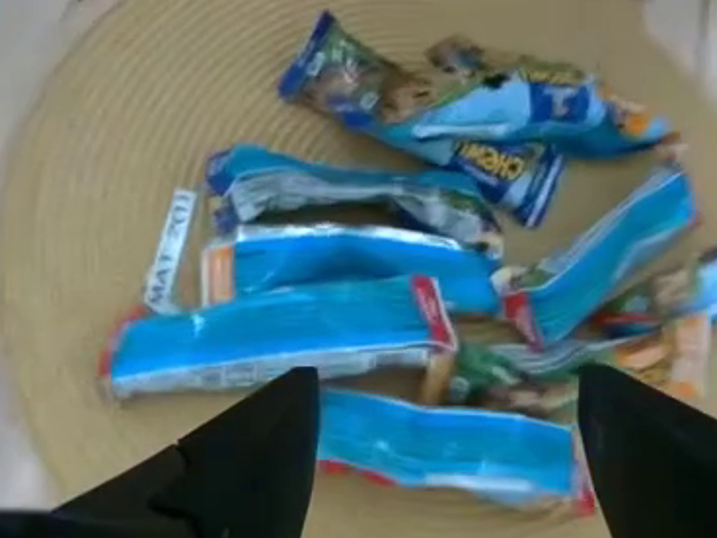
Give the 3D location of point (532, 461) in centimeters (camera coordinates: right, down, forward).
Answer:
(6.7, 7.4, 23.7)

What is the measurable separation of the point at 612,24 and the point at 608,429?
33.0 centimetres

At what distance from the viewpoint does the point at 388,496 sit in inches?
9.73

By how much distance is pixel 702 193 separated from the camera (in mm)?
327

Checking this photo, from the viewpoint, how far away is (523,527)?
0.831ft

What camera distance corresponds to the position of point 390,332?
0.231m

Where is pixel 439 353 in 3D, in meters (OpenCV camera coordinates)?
(0.031, 0.032, 0.234)

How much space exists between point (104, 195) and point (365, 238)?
0.110 meters

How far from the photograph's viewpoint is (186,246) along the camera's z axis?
10.43 inches

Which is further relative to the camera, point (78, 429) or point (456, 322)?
point (456, 322)

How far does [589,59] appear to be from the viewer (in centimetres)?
34.2

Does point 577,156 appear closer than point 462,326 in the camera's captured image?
No

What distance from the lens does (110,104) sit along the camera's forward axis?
27.9 centimetres

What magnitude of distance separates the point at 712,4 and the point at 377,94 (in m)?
0.244

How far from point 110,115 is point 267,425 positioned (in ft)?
0.770

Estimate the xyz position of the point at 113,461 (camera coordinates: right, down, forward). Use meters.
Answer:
(-0.089, 0.070, 0.234)

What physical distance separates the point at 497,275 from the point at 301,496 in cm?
19.0

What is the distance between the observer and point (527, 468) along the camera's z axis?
0.770 feet

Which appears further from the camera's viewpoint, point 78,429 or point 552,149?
point 552,149

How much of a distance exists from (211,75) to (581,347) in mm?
205

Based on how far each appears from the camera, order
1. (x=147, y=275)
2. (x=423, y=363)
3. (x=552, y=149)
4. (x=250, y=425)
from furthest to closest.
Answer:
(x=552, y=149) > (x=147, y=275) > (x=423, y=363) > (x=250, y=425)

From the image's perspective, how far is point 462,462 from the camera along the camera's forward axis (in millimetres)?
228

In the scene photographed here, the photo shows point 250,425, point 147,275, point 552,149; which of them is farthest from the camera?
point 552,149
